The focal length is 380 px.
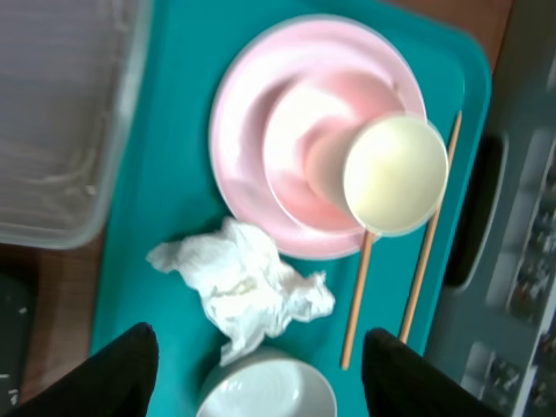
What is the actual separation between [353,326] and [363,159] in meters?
0.15

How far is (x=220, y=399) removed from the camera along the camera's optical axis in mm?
319

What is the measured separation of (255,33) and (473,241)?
0.874 ft

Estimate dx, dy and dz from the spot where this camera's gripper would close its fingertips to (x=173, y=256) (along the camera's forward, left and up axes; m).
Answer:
(0.176, 0.071, -0.001)

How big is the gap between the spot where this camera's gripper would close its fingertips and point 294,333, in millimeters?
256

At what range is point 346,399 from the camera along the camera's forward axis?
36.8cm

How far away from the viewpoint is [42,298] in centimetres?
26.9

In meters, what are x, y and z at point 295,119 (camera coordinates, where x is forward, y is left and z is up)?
(0.301, -0.014, 0.070)

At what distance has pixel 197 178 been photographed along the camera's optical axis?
0.29 meters

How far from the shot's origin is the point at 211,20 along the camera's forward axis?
0.28 metres

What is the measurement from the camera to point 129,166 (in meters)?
0.27

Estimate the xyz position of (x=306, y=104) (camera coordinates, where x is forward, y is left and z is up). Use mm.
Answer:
(301, -22, 82)

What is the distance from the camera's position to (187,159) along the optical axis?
0.936 ft

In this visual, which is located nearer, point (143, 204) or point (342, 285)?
point (143, 204)

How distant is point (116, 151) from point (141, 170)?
98 millimetres

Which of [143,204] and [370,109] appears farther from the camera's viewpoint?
[370,109]

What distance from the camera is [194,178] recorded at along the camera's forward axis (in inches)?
11.39

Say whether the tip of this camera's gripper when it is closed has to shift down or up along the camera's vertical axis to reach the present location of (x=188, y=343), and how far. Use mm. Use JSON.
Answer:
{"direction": "down", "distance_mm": 78}

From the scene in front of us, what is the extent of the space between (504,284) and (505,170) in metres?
0.10

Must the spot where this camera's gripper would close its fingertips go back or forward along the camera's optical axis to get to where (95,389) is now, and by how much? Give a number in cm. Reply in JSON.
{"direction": "back", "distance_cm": 3.4}

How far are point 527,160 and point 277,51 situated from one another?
9.01 inches

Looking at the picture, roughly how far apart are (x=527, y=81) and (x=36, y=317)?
44.5cm

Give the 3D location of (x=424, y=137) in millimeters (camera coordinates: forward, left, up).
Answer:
(238, -91, 44)

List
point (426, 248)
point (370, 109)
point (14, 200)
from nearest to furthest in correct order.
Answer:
point (14, 200)
point (370, 109)
point (426, 248)

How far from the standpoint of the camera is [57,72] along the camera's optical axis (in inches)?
9.76

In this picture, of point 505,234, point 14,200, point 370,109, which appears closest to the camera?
point 14,200
